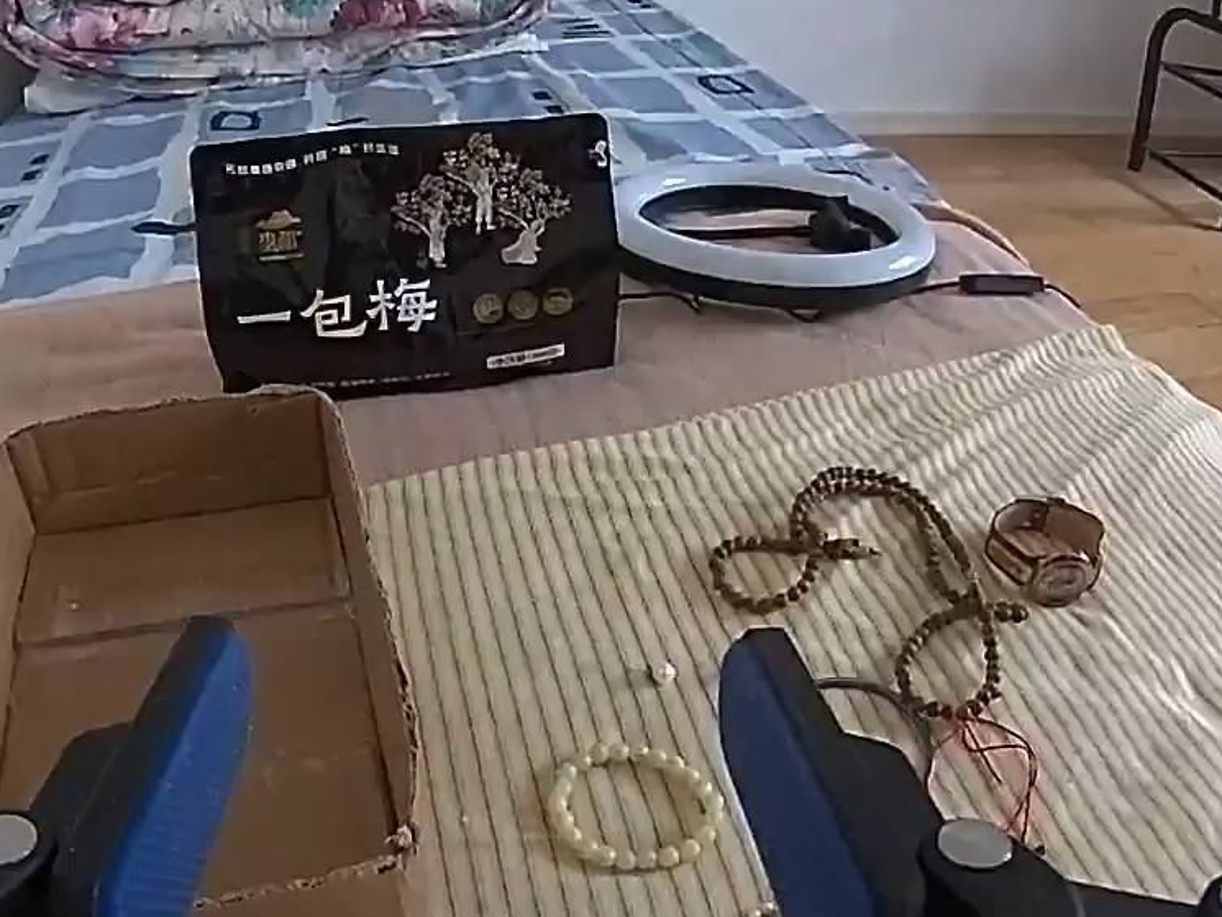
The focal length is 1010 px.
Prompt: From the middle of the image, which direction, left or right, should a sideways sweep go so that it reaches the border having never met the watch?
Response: left

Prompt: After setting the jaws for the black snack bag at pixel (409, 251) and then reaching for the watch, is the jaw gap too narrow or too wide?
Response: too wide

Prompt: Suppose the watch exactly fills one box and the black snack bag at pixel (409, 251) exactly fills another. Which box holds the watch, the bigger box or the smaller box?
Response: the smaller box

